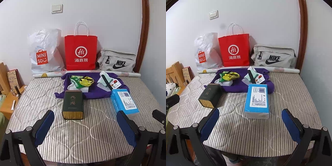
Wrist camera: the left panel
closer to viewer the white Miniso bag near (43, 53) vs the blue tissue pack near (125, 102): blue tissue pack
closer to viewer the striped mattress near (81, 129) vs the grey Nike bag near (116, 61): striped mattress
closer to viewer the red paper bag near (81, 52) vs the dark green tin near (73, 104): dark green tin
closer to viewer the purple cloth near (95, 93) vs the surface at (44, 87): purple cloth near (95, 93)
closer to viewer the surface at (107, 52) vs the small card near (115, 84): small card near (115, 84)
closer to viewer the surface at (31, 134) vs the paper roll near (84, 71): surface at (31, 134)
